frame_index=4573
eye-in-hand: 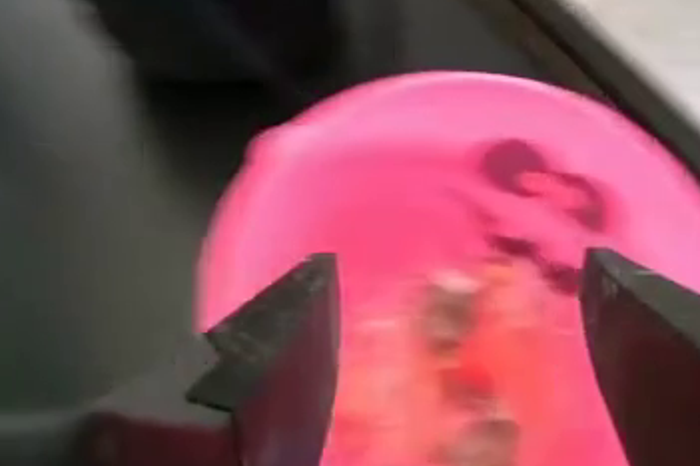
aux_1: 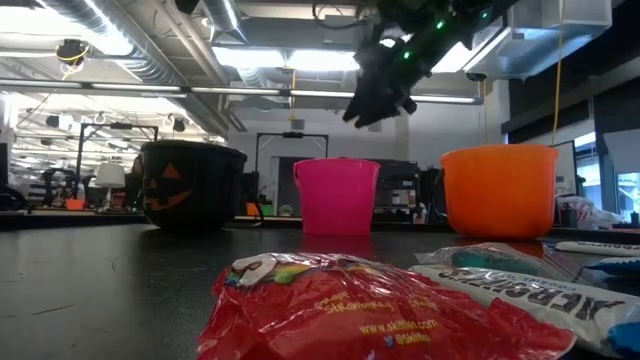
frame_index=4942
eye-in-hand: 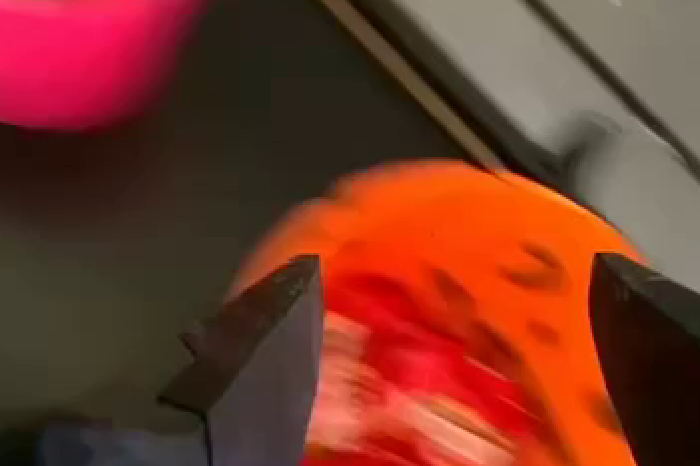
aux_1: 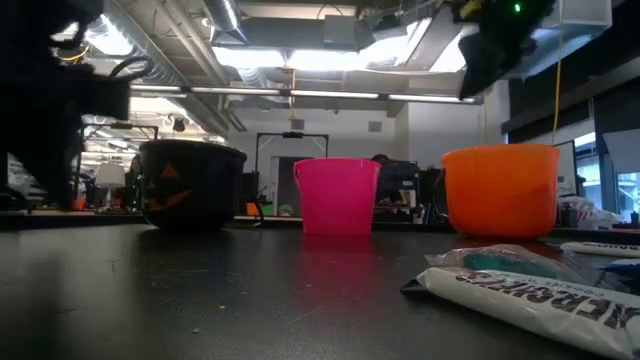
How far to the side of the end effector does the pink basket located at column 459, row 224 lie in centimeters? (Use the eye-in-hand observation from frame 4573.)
Right 1.6 centimeters.

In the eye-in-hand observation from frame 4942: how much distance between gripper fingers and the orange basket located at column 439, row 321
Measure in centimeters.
Approximately 19.3 centimeters.

